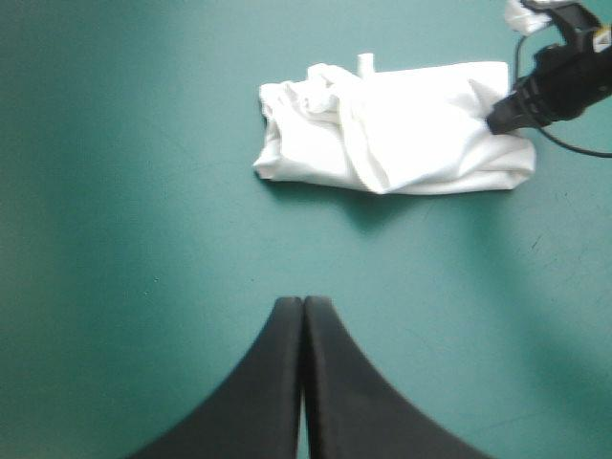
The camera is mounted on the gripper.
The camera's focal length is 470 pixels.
How far away from the viewer does point (x=450, y=392) sit? Give it in inches.
=> 16.4 in.
What's the camera-distance offset of point (x=517, y=254) beyond point (x=170, y=340)? Give it in inches.
=> 2.6 in.
Can you tell me which is farther away, point (x=274, y=95) or point (x=484, y=399)?
=> Point (x=274, y=95).
Determine the distance from point (x=274, y=95) to point (x=170, y=340). Give it in inches.
=> 11.2 in.
Which would the camera see as farther away: point (x=388, y=38) or point (x=602, y=285)?
=> Point (x=388, y=38).
What distance separates point (x=484, y=399) from point (x=388, y=38)? Give it in inches.
=> 17.0 in.
